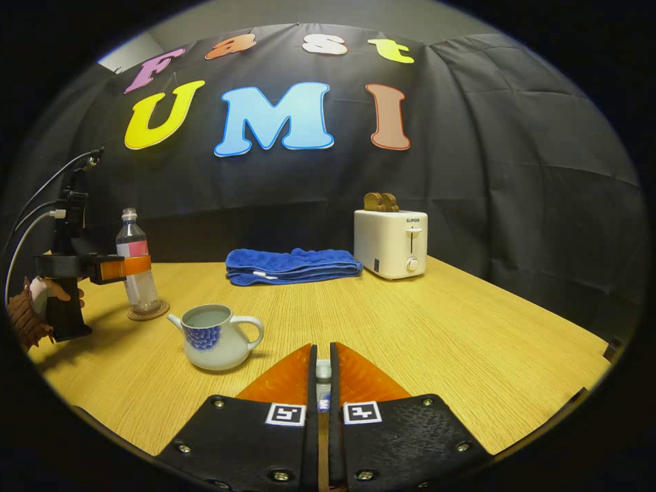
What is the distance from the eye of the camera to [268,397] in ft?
0.235

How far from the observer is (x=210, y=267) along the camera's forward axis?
0.599m

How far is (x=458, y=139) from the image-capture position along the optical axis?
61.1cm

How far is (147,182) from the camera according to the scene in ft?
1.745

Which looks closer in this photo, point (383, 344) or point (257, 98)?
point (383, 344)

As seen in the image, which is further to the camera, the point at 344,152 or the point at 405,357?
the point at 344,152

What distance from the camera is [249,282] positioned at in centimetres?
46.7

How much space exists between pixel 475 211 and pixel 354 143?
0.486 m

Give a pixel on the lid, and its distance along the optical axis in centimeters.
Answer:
(324, 372), 9.9 centimeters

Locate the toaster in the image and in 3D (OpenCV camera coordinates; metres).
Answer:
(391,242), at (0.139, -0.008, 0.462)

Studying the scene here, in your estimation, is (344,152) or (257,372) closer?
(257,372)

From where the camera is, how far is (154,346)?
19.1cm

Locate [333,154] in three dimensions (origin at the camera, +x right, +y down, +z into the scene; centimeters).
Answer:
(1.8, -33.2, 63.9)

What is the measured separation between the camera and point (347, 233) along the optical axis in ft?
2.311

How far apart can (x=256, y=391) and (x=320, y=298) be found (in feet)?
1.042

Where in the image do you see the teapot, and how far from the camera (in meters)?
(217, 338), 0.169 meters

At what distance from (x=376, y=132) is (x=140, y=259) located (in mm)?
772

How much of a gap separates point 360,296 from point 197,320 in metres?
0.287

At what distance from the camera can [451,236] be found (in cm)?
68.6

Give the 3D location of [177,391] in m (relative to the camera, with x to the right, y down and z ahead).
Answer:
(-0.144, 0.159, 0.124)

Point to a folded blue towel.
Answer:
[292, 265]
